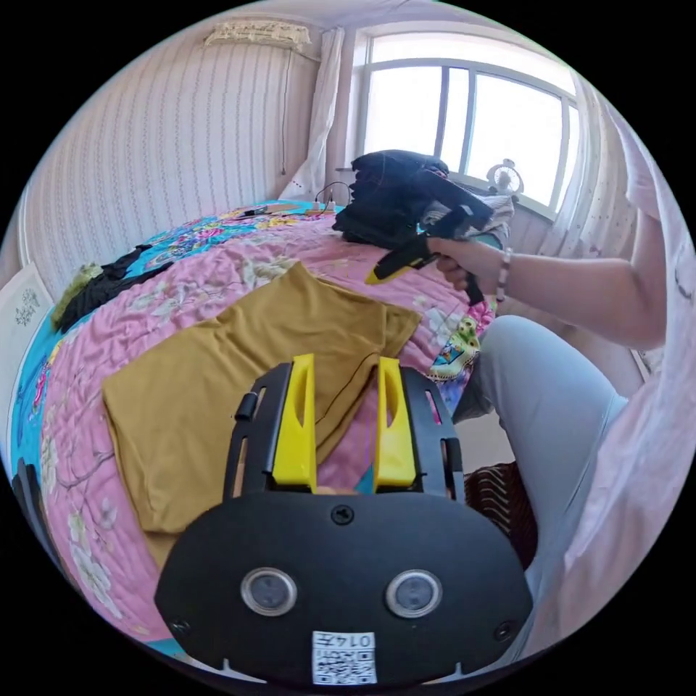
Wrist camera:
Now find how far point (x=363, y=249) is from point (x=400, y=202). Answer in cm. No need to be exact.
Answer: ~22 centimetres.
Which of the two, point (x=405, y=520) or point (x=363, y=249), is further from the camera?
Answer: Point (x=363, y=249).
Could you estimate how far point (x=259, y=230) is from the camera, in cm? No need to be exact.
Answer: ~85 centimetres.
Looking at this photo, what's the depth of point (x=346, y=267), in cm? No need to be exact.
Answer: ~53 centimetres.
Point (x=400, y=202) — depth, in cm? No need to be exact.
Answer: ~59 centimetres.
Work out how far point (x=304, y=253) is from the camera's viewpoint. Answer in cm. No need to be exact.
Answer: ~60 centimetres.
